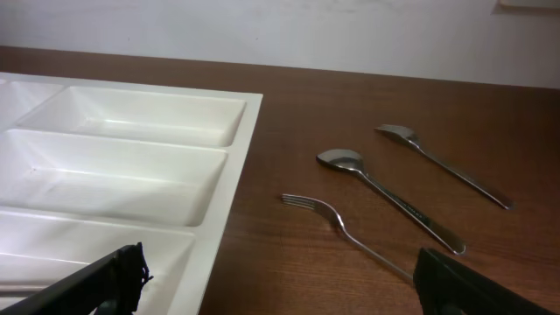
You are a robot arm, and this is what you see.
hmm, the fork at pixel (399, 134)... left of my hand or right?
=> right
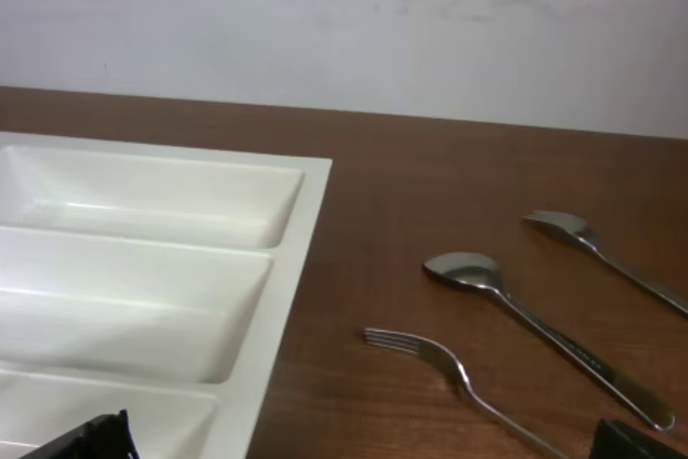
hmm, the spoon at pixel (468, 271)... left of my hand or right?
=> right
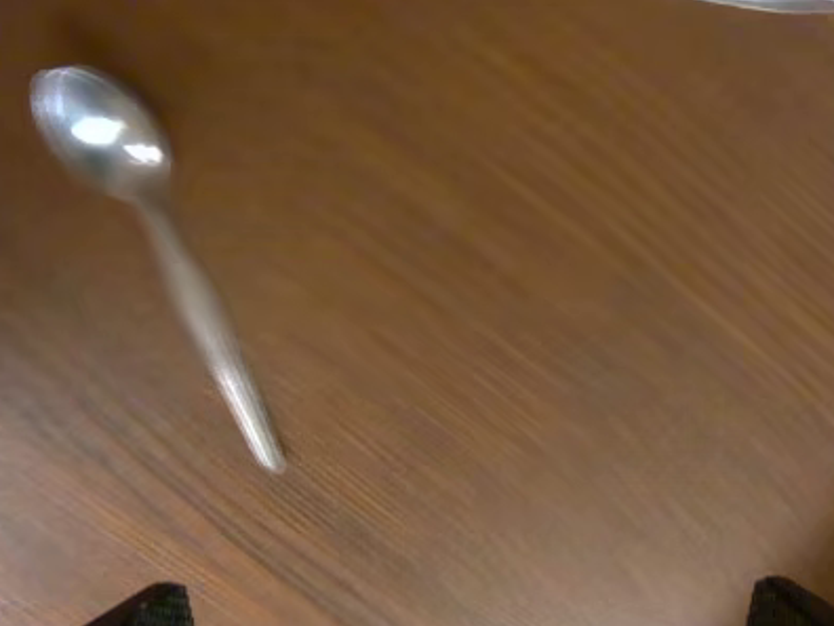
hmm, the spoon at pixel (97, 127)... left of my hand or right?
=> left
